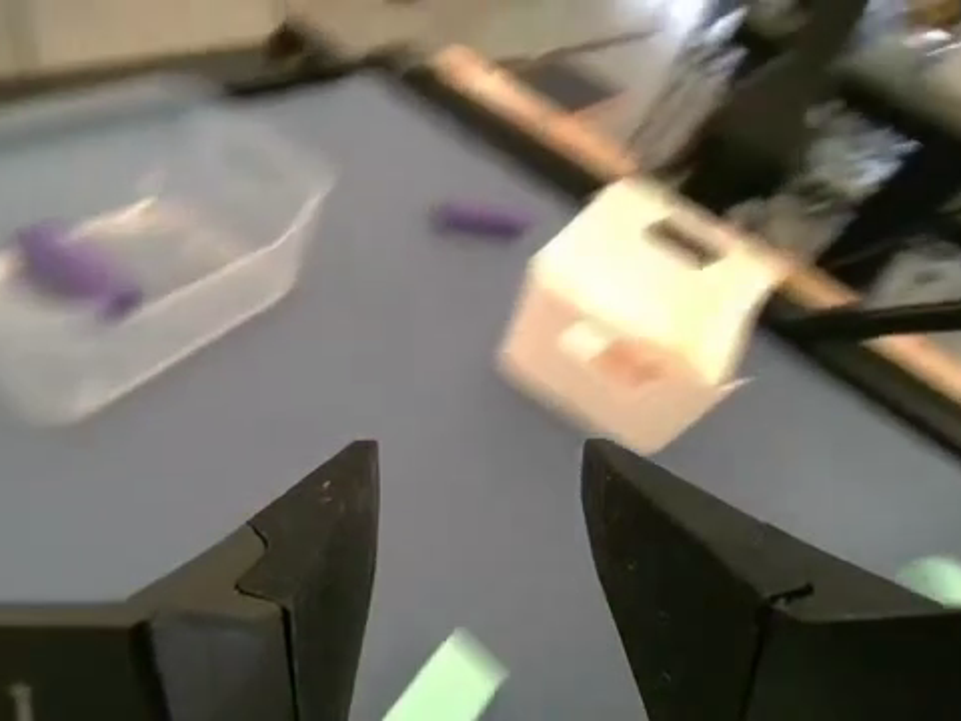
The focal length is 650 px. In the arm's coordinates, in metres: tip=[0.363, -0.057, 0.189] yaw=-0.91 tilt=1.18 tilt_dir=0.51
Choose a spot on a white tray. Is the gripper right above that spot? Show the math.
White tray: pixel (577, 253)
Spot straight below the gripper: below the picture
Gap right in the picture ≈ 0.148 m
Gap up in the picture ≈ 0.308 m
Picture right, in the arm's axes = (cos(yaw), sin(yaw)) = (cos(-0.91), sin(-0.91)) = (0.614, -0.790)
Picture up, in the arm's axes = (-sin(yaw), cos(yaw)) = (0.790, 0.614)
Move = gap right × picture right + gap up × picture up = 0.148 × (0.614, -0.790) + 0.308 × (0.790, 0.614) = (0.334, 0.072) m
New position = tip + move = (0.363, -0.057) + (0.334, 0.072) = (0.697, 0.015) m
Length of the move = √(0.334² + 0.072²) = 0.342 m
Lined up (within 0.02 m)? 0.342 ≥ 0.02, so no
